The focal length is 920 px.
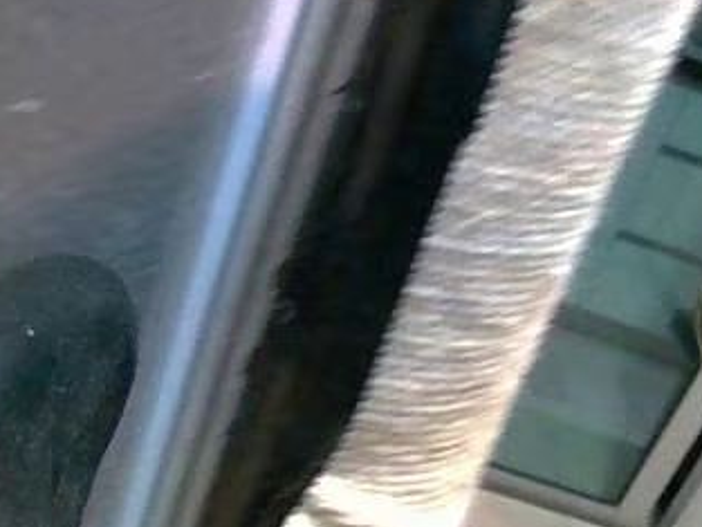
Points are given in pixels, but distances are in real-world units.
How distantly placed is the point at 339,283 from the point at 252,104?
2.5 cm

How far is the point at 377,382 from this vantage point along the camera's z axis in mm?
119

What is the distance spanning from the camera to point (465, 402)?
11.9 cm

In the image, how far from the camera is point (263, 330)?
121 millimetres

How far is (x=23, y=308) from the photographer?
8.3 centimetres

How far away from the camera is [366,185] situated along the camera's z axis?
11.0 cm

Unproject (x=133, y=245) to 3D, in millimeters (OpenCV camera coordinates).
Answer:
(-28, -2, 117)

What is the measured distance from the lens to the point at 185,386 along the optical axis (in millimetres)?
125

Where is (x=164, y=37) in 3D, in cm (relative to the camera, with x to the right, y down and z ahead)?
(-2.2, -2.6, 10.4)

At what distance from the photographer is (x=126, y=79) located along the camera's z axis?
10.7cm

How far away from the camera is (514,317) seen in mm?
113

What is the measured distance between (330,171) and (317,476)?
0.042m

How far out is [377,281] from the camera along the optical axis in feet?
0.373

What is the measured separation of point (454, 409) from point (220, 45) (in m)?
0.054

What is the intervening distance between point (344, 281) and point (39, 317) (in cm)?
4.3

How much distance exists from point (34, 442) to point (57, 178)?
1.83 inches

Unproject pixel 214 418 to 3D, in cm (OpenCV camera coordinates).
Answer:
(-1.9, 2.1, 12.7)
